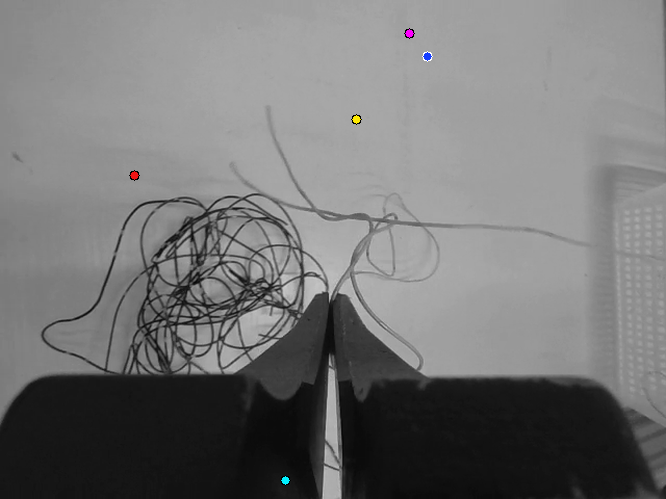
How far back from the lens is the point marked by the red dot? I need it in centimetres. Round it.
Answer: Around 28 cm.
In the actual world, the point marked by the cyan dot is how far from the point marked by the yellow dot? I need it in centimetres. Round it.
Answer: Approximately 34 cm.
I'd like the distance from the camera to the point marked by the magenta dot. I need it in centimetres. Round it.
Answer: Depth: 39 cm.
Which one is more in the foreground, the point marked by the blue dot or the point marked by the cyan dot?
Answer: The point marked by the cyan dot, it seems.
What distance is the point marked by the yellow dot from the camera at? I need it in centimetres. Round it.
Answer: It's 36 cm away.
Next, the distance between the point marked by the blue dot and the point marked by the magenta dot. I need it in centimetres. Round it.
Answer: ~3 cm
